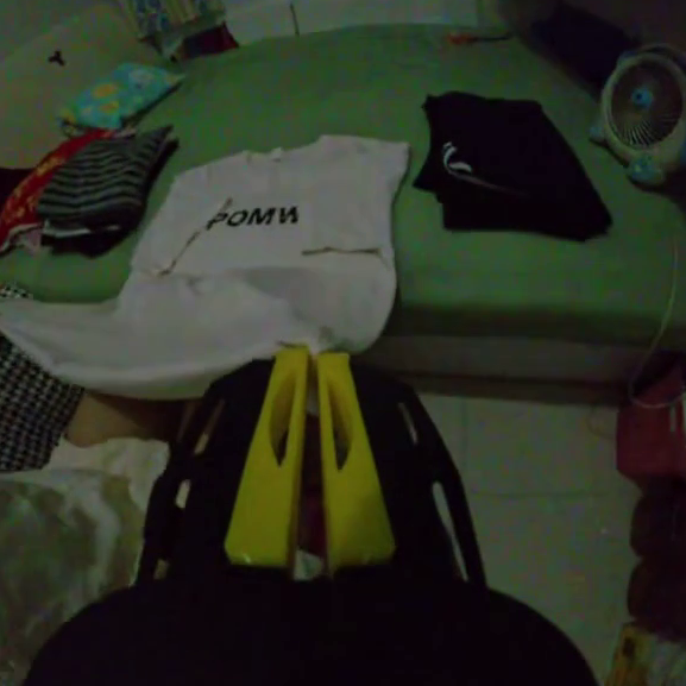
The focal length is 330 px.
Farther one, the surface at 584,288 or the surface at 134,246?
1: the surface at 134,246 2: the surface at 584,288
1
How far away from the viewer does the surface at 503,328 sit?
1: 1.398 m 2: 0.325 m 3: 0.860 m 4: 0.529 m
4
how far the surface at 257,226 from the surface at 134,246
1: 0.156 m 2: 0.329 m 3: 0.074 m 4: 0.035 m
2
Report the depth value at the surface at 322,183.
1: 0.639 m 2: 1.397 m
1
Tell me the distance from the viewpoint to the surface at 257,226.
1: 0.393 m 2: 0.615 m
2
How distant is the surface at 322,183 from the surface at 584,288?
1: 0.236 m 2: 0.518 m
2
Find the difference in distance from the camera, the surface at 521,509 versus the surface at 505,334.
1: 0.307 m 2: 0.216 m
2
